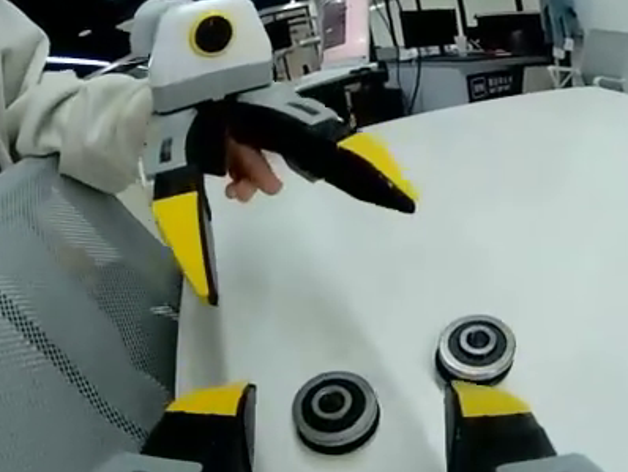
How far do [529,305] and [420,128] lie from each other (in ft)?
1.475

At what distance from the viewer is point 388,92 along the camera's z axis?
8.064ft

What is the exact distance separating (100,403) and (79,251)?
0.123 meters

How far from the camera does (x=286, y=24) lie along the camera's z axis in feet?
10.840

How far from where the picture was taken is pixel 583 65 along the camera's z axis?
1496 millimetres

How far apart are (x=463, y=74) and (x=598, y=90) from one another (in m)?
1.280

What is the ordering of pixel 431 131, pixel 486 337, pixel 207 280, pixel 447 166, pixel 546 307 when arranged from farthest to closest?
pixel 431 131 > pixel 447 166 > pixel 546 307 > pixel 486 337 > pixel 207 280

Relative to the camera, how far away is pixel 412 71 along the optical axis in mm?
2196

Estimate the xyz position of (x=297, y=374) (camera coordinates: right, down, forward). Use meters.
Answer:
(-0.011, 0.082, 0.186)

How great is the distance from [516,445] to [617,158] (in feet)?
1.509

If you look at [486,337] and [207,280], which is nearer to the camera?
[207,280]

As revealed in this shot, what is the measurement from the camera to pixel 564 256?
0.202 m

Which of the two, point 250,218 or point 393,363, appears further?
point 250,218

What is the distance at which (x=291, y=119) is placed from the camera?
172mm

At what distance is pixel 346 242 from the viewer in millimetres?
298

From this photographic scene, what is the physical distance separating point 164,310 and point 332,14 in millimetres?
881

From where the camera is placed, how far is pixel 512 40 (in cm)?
187.4

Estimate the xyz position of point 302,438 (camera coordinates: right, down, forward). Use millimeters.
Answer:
(-8, 100, 144)

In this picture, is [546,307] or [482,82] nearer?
[546,307]

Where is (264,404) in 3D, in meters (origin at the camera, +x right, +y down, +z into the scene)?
(-0.030, 0.096, 0.171)

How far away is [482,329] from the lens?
0.153 metres

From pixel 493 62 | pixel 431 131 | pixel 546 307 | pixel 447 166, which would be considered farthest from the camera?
pixel 493 62

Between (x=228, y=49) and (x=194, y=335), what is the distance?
0.654ft
